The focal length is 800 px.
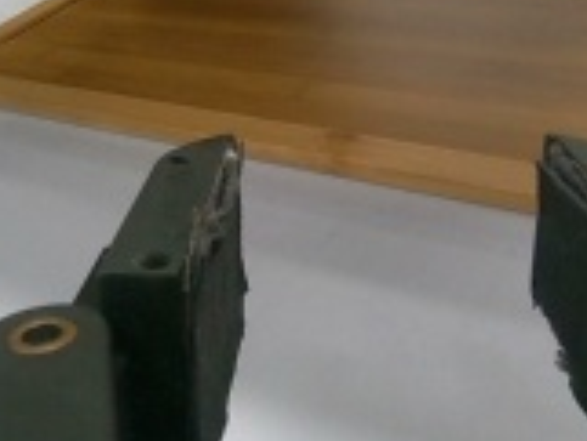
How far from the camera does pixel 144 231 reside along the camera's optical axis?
3.21 inches

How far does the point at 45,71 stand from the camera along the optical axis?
0.467m

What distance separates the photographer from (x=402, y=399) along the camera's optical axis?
0.242 metres

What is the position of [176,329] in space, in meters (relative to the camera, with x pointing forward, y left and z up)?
(0.075, 0.011, -0.010)

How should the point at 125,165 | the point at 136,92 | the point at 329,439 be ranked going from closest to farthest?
the point at 329,439 → the point at 125,165 → the point at 136,92

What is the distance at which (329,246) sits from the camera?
303mm

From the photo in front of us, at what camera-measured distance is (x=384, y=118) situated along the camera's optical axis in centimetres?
36.0

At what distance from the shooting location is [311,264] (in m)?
0.297

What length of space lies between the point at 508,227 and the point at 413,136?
7.0 centimetres

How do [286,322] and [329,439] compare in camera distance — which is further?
[286,322]

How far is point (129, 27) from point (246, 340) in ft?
0.946

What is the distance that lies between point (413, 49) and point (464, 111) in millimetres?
69

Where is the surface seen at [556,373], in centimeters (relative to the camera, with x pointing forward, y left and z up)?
(23.9, -7.9, -4.5)

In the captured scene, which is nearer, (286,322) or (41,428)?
(41,428)

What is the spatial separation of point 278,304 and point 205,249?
0.670ft

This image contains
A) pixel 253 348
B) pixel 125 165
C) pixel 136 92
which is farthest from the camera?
pixel 136 92

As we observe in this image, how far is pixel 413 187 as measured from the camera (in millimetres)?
319

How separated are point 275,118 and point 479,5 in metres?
0.145

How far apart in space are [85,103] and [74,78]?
4.5 cm

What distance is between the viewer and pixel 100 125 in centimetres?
40.5

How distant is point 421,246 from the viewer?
0.964ft

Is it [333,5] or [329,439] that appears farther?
[333,5]

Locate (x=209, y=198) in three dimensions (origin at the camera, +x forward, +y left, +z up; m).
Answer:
(0.089, 0.009, 0.003)
